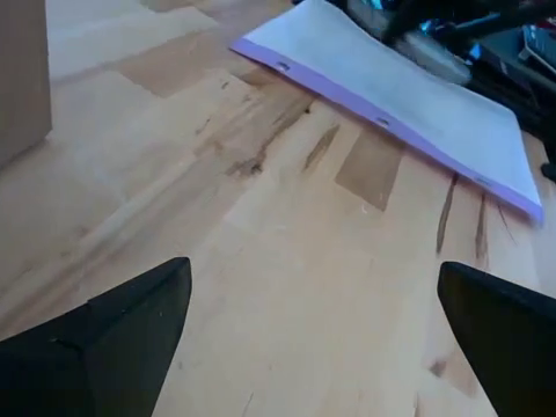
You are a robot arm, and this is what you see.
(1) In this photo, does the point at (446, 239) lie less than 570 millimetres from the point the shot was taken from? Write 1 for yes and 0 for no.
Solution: 1
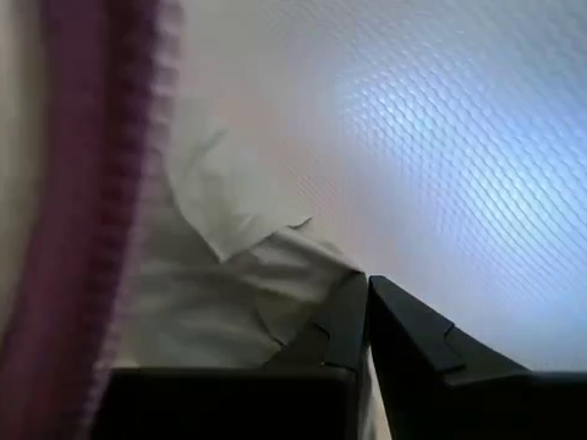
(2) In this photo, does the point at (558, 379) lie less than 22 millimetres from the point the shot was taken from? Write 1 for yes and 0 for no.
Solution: 0
